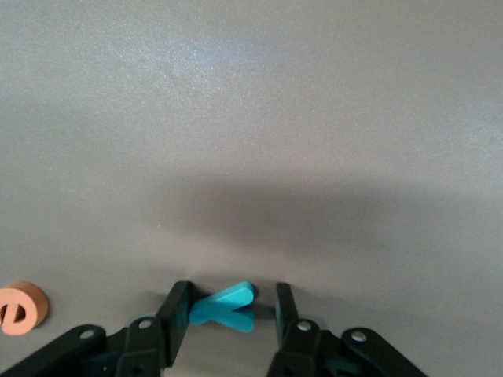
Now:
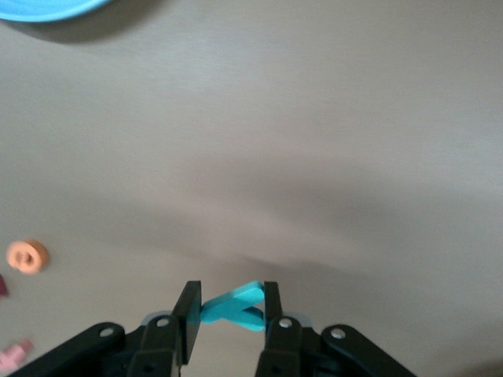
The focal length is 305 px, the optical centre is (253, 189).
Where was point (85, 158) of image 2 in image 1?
[108, 148]
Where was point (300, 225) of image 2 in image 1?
[440, 230]
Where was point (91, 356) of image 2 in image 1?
on the gripper
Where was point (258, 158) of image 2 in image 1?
[378, 132]
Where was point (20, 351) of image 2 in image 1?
out of view
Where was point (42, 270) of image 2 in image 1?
[36, 327]
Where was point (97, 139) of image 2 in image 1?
[128, 117]
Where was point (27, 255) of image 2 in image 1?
[19, 309]
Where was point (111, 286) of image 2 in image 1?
hidden
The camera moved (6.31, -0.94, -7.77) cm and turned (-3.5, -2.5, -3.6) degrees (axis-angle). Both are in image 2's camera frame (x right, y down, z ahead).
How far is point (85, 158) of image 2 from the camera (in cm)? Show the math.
Same point in image 1: (108, 148)
Lens distortion: small
Corrected for the turn = (108, 148) rotated by (3.5, 2.5, 3.6) degrees = (126, 121)
Parallax in x = 126 − 85 = 41 px
Pixels from centre = 126 − 253 = -127 px
Depth = (focal length × move right − pixels from centre × move ahead) ÷ parallax = (305 × 6.31 − (-127) × (-7.77)) ÷ 41 = (1924.55 − 986.79) ÷ 41 = 937.76 ÷ 41 = 22.9 cm
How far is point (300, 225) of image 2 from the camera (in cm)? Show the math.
Same point in image 1: (440, 230)
Lens distortion: small
Corrected for the turn = (440, 230) rotated by (3.5, 2.5, 3.6) degrees = (455, 224)
Parallax in x = 455 − 300 = 155 px
Pixels from centre = 455 − 253 = 202 px
Depth = (focal length × move right − pixels from centre × move ahead) ÷ parallax = (305 × 6.31 − 202 × (-7.77)) ÷ 155 = (1924.55 − (-1569.54)) ÷ 155 = 3494.09 ÷ 155 = 22.5 cm
